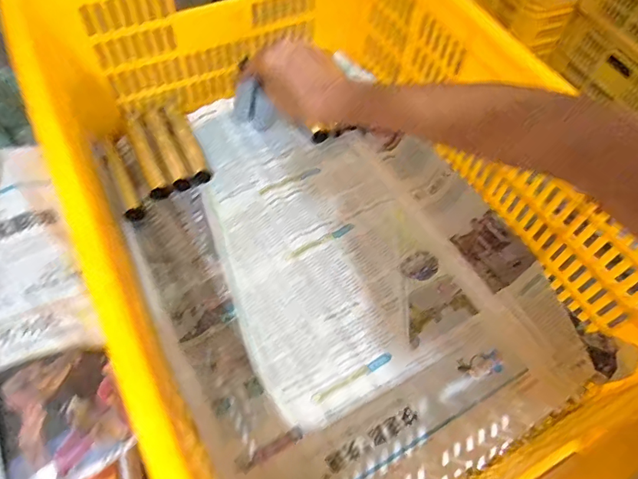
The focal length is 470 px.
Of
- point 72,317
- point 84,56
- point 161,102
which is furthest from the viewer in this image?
point 161,102

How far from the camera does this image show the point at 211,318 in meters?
0.496

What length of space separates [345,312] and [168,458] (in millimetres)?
283

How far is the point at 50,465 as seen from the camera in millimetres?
258

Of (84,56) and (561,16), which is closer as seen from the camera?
(84,56)

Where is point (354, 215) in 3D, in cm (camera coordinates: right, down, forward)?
(4.2, -2.9, 57.0)

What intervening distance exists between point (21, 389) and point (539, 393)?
449 mm

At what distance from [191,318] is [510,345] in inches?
13.28

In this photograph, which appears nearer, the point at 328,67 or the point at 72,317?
the point at 72,317

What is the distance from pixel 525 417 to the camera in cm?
46.1

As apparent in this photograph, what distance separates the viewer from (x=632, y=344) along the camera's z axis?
0.441 meters

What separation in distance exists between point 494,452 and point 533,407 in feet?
0.205

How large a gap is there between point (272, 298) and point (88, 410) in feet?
0.811

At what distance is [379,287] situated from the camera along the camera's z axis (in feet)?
1.715

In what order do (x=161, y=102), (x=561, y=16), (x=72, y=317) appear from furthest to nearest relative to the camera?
(x=561, y=16)
(x=161, y=102)
(x=72, y=317)

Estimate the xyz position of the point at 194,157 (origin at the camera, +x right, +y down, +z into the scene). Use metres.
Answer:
(-0.158, -0.105, 0.600)

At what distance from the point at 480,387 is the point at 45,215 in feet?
1.383

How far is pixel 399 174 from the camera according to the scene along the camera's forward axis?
61.1 cm

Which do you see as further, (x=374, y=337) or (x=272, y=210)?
(x=272, y=210)

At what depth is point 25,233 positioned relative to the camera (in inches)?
13.66

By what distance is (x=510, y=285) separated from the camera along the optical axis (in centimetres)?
52.6

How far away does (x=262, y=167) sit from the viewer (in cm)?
61.3

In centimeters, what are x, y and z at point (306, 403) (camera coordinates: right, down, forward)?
(-1.2, 15.7, 45.1)
